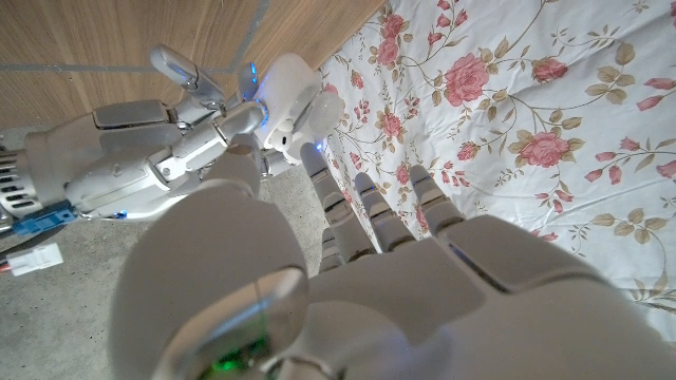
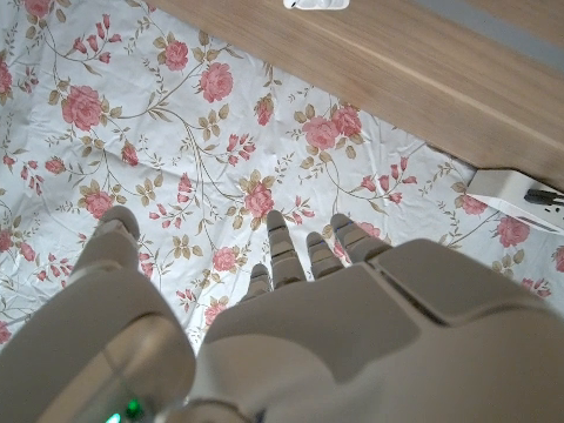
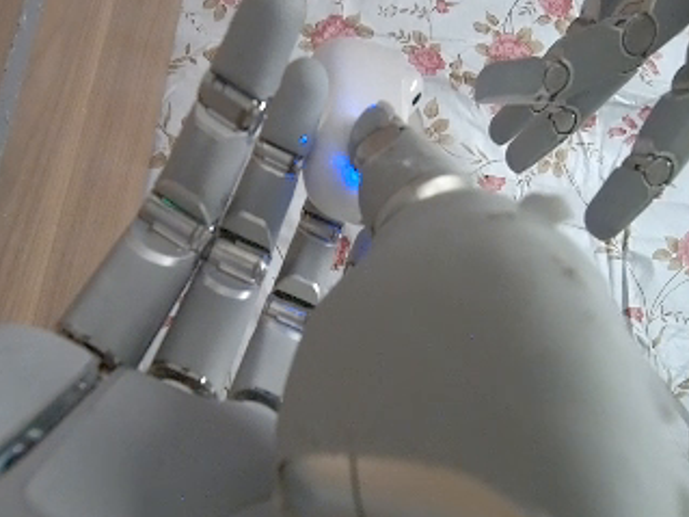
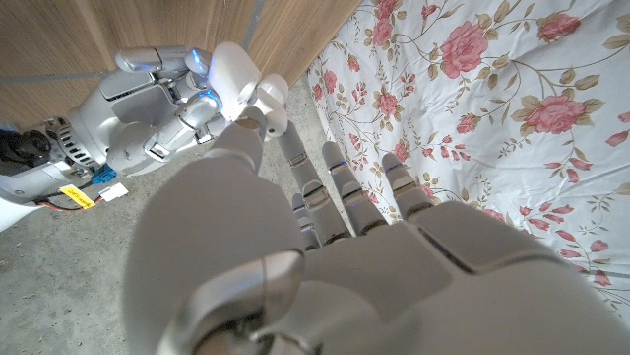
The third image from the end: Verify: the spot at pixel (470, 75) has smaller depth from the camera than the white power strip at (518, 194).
Yes
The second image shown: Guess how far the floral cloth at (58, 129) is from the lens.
Approximately 48.2 cm.
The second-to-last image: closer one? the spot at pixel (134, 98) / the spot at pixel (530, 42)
The spot at pixel (134, 98) is nearer the lens.
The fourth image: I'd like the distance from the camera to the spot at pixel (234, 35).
Roughly 46.2 cm from the viewpoint.
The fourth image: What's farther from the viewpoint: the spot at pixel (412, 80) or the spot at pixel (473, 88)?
The spot at pixel (412, 80).
